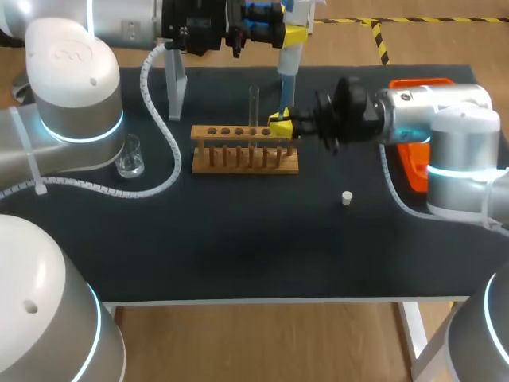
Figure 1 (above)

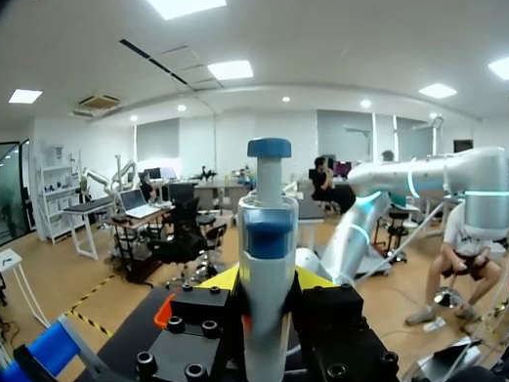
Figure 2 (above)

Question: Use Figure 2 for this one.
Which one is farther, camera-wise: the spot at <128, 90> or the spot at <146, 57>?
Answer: the spot at <128, 90>

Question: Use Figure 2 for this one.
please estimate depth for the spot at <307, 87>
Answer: about 3.33 m

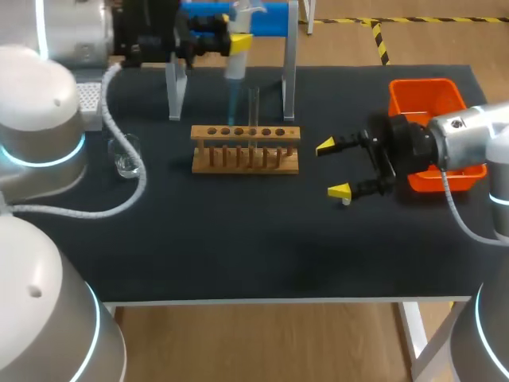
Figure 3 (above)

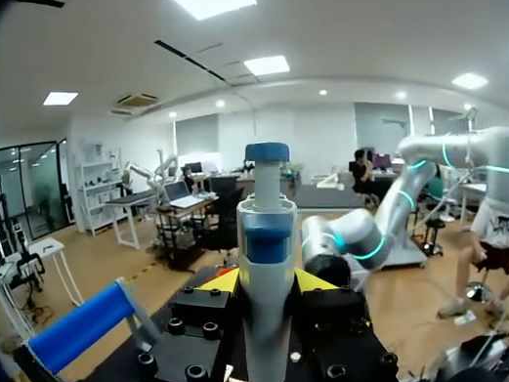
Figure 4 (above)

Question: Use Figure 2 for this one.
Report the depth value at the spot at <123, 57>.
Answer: about 1.76 m

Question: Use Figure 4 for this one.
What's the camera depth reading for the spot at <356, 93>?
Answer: about 3.83 m

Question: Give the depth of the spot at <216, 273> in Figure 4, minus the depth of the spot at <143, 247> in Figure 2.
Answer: -1.48 m

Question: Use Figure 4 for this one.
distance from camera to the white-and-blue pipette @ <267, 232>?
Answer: about 0.07 m

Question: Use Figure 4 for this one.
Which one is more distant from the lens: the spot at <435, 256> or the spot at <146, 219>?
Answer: the spot at <146, 219>

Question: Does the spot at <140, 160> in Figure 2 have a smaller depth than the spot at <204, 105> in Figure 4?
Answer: no

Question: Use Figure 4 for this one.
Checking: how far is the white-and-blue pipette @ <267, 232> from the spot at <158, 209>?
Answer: about 2.32 m

